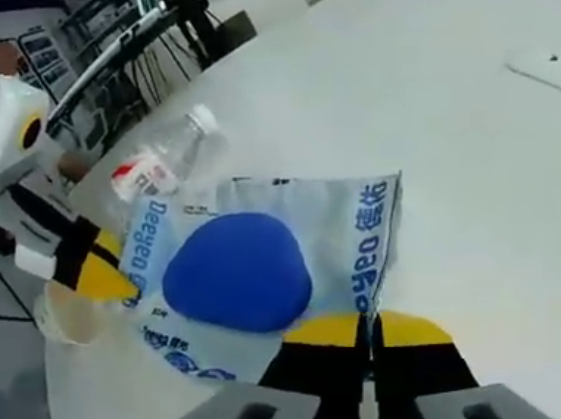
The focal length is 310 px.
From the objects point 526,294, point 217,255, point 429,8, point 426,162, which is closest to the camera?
point 526,294

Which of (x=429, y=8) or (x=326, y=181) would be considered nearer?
(x=326, y=181)

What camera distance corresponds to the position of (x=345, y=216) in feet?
0.522

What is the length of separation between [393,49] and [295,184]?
0.189 meters

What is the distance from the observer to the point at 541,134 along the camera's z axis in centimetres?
13.3

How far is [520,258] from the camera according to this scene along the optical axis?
0.109m

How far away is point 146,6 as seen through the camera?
1.283ft

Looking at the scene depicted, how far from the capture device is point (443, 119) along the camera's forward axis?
0.590 ft

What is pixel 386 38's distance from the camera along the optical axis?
287mm

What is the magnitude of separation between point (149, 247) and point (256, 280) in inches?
4.46

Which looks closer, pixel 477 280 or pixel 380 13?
pixel 477 280

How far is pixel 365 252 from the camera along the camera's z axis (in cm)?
13.8

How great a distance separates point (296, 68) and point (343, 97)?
4.44 inches

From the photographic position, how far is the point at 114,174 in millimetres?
258

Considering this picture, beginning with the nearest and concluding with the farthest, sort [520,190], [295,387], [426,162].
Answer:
[295,387]
[520,190]
[426,162]

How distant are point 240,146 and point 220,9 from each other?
1669mm

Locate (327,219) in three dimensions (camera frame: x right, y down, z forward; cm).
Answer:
(2.5, 0.6, 16.7)

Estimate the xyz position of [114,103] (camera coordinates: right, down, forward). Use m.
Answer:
(-2.049, -1.132, 3.160)

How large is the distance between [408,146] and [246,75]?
0.941ft

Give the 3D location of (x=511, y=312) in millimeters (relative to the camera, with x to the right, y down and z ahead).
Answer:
(93, 48, 99)

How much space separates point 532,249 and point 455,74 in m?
0.162

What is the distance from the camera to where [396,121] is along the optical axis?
20.1 cm

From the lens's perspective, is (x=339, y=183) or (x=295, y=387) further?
(x=339, y=183)
